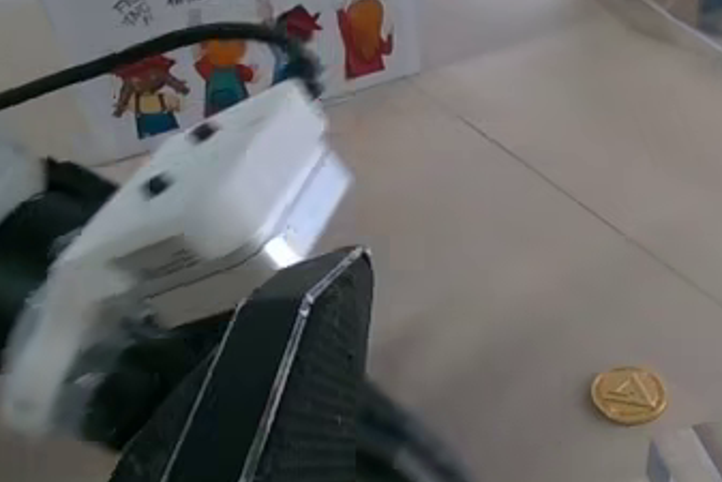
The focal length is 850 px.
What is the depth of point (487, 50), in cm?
45.4
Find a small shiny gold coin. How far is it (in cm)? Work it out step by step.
Location: (628, 393)
Edges: (592, 395), (667, 395)
Size in pixels = 667 - 592 = 75 px
Physical size ~ 2.3 cm
Depth = focal length * physical size / size in pixels = 850 * 2.3 / 75 = 26.1 cm
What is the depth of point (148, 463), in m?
0.064
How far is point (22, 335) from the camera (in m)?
0.187
